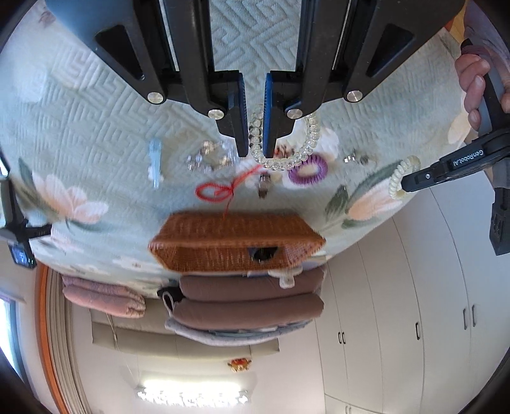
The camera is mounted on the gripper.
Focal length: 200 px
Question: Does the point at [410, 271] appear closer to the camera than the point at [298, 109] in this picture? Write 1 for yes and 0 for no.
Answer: 0

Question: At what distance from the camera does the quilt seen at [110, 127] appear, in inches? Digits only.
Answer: 5.9

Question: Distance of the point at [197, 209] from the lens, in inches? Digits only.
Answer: 11.8

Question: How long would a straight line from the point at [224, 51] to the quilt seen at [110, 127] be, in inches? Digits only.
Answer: 5.3

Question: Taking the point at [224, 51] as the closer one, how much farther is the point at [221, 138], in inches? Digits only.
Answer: 3.1

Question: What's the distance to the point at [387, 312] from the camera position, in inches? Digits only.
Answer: 38.5

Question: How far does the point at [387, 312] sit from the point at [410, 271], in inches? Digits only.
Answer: 13.9

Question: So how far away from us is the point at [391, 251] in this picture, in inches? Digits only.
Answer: 41.8

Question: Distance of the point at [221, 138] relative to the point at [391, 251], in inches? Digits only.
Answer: 53.0

